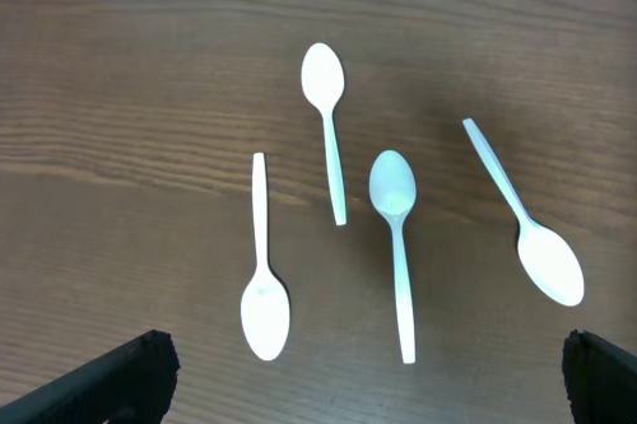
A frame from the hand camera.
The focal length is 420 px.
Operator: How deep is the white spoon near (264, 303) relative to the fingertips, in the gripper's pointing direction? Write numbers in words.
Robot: Eighteen centimetres.
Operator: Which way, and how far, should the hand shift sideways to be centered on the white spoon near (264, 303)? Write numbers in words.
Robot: Left: eight centimetres.
